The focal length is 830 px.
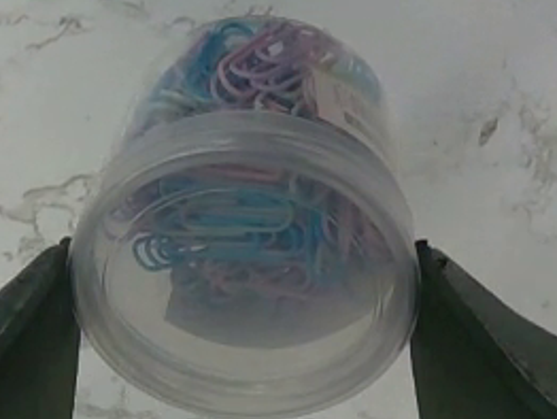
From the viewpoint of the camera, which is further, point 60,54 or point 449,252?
point 449,252

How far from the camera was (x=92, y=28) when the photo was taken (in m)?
0.343

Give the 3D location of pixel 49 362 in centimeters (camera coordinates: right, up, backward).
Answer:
(-3.3, -2.2, -12.1)

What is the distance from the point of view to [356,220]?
13.7 centimetres

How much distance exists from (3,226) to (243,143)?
24.1 centimetres

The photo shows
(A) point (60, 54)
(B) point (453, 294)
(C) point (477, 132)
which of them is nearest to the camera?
(B) point (453, 294)

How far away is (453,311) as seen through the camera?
120 mm

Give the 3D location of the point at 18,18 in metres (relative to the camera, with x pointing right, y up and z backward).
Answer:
(-0.108, 0.080, -0.339)

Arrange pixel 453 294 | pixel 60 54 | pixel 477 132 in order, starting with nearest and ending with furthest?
pixel 453 294 → pixel 60 54 → pixel 477 132

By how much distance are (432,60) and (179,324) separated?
0.250 meters

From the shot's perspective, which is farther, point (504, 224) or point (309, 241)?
point (504, 224)

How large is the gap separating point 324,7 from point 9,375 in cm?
28.2

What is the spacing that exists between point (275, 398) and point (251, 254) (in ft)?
0.096

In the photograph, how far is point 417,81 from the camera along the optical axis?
0.365 metres

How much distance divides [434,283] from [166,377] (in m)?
0.050

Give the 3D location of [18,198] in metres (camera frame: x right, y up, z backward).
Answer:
(-0.109, 0.005, -0.345)

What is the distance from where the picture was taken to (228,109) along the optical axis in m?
0.139

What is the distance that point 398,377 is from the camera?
0.375 m

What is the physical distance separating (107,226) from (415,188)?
24.9cm

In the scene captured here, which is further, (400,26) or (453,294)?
(400,26)

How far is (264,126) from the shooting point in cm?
13.5

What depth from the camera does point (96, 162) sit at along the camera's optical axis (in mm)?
348

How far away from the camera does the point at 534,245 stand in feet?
1.243
